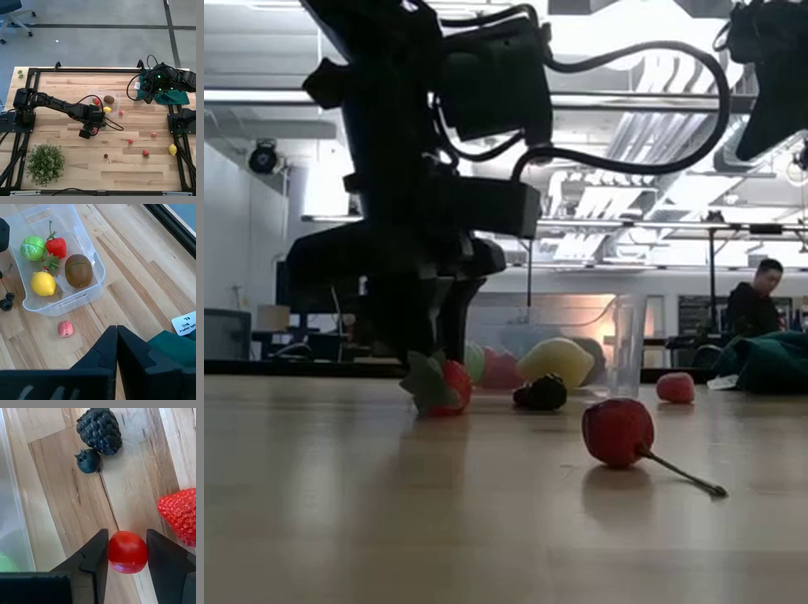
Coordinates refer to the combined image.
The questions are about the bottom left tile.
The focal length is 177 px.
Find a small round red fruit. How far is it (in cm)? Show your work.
Pixel: (127, 551)
Endpoints: (128, 531), (128, 573)
Size in pixels = 573 - 531 = 42 px
Actual size: about 2.3 cm
Depth = focal length * actual size / size in pixels = 177 * 2.3 / 42 = 9.7 cm
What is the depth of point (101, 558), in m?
0.069
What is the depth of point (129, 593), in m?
0.123
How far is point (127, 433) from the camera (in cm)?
10.7
